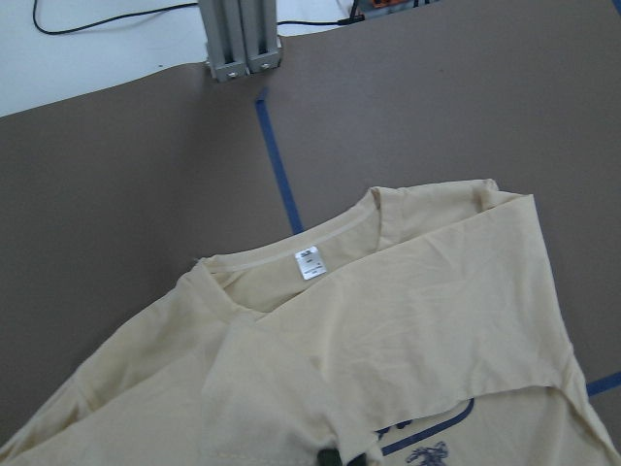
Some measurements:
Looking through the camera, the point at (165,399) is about 34.7 centimeters away.
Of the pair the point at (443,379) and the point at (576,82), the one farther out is the point at (576,82).
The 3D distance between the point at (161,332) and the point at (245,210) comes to 12.7 centimeters.
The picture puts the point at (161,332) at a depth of 37.8 centimeters.
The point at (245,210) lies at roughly 40.9 centimeters from the camera.
